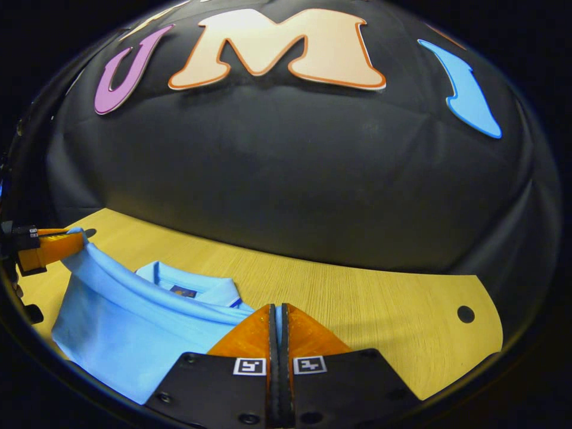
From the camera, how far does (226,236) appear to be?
352 mm

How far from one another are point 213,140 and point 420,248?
1.410ft

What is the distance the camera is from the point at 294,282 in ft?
0.94

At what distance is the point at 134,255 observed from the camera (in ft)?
0.92

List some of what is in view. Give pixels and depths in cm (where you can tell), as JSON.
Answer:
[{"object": "collar", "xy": [195, 286], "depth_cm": 24.5}, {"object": "shirt", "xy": [130, 322]}, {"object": "table", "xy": [386, 298], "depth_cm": 25.5}]

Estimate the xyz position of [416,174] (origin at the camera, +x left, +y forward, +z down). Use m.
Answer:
(-0.207, 0.247, -0.074)

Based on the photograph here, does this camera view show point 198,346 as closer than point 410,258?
Yes

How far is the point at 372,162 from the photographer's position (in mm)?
252

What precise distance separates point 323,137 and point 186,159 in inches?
9.02

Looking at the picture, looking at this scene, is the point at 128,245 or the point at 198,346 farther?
the point at 128,245

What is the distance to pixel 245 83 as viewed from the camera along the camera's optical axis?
222 millimetres

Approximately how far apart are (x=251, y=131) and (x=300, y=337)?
0.28 metres

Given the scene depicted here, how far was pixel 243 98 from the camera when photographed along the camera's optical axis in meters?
0.23

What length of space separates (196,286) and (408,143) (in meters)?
0.41

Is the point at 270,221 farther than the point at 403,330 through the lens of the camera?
Yes

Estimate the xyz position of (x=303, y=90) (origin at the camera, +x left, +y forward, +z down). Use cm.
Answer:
(-2.7, 22.1, -20.4)

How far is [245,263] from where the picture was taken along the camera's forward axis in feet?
1.06

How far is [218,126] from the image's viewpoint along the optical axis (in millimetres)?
256
